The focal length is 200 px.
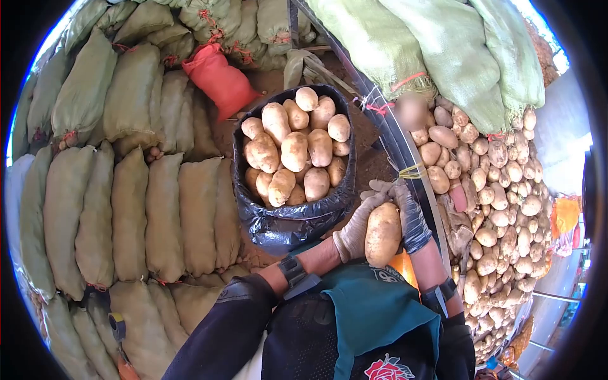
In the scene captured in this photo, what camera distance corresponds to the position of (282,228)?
575mm

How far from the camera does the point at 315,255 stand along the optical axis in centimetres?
33.4

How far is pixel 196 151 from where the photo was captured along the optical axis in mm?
1188

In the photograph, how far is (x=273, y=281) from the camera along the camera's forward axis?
1.005ft

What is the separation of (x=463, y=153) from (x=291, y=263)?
1.782 ft

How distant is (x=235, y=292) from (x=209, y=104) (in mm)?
1503

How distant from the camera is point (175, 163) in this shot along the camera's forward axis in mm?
904

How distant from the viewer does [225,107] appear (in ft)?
3.911

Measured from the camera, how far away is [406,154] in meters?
0.460

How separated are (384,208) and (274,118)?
0.399m

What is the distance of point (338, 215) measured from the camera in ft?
1.983

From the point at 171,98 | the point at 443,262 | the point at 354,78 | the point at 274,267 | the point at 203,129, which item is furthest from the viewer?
the point at 203,129

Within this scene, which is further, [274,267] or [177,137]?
[177,137]

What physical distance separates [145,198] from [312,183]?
2.945 feet

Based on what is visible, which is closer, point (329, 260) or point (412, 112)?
point (329, 260)

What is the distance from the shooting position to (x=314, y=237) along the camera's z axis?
59.2 centimetres

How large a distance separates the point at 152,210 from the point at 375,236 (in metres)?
1.026

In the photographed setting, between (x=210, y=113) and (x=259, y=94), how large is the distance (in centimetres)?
41.1

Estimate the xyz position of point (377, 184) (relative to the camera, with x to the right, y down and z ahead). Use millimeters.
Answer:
(152, -21, 366)

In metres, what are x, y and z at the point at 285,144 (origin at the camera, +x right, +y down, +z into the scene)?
(-0.043, -0.140, 0.524)

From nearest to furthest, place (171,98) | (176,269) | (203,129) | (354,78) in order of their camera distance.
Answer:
(354,78)
(176,269)
(171,98)
(203,129)

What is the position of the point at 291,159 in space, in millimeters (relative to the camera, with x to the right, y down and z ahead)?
(-26, -96, 523)
